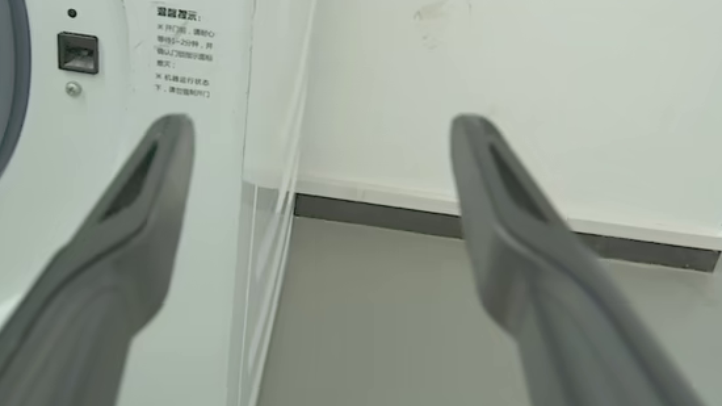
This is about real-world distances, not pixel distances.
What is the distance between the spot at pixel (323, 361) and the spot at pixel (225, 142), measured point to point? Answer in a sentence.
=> From the spot at pixel (323, 361) to the spot at pixel (225, 142) it is 21.6 inches.
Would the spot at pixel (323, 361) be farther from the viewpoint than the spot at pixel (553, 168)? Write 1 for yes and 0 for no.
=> 0
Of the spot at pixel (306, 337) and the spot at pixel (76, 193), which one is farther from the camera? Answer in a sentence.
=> Of the two, the spot at pixel (76, 193) and the spot at pixel (306, 337), the farther is the spot at pixel (306, 337).
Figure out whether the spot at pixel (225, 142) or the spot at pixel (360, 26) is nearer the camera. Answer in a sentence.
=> The nearer to the camera, of the spot at pixel (360, 26) and the spot at pixel (225, 142), is the spot at pixel (225, 142).
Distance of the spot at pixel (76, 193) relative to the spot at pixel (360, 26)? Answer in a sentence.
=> The 3D distance between the spot at pixel (360, 26) and the spot at pixel (76, 193) comes to 24.7 inches.
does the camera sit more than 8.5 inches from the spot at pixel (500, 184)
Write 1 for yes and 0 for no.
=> 0
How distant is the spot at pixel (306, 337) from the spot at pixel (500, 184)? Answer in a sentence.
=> The real-world distance between the spot at pixel (500, 184) and the spot at pixel (306, 337) is approximately 31.6 inches.
